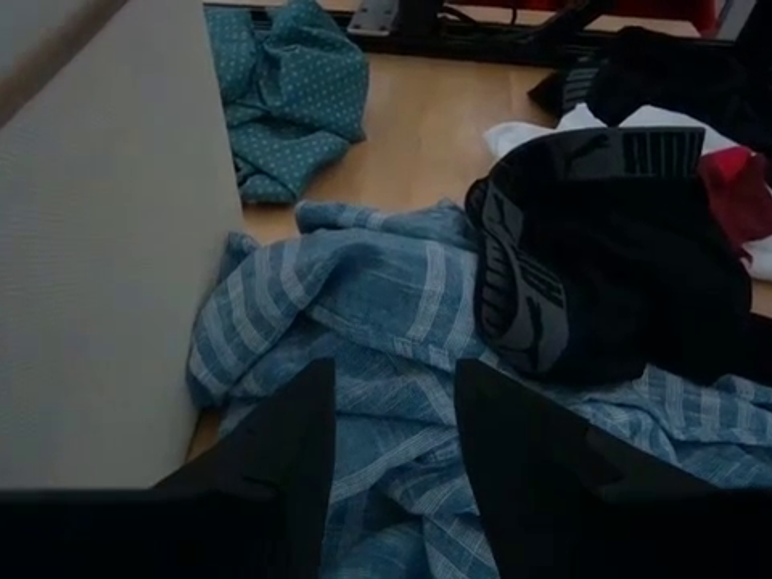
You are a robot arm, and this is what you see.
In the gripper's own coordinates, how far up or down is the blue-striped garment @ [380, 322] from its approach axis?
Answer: Down: 2.5 cm
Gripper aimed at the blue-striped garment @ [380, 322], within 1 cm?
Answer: No
